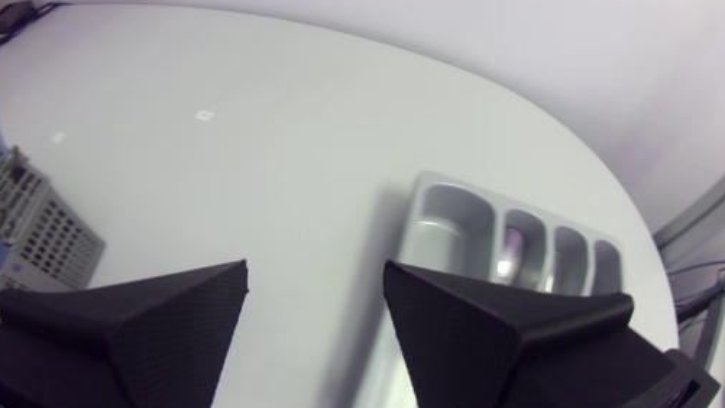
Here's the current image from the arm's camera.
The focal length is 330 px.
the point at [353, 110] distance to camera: 40.9 centimeters
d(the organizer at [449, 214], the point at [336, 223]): 11.5 centimeters
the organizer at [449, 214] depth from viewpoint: 33.1 centimeters
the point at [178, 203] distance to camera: 30.2 centimeters
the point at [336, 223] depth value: 32.5 centimeters
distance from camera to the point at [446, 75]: 48.5 centimeters
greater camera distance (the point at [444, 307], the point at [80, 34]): the point at [80, 34]
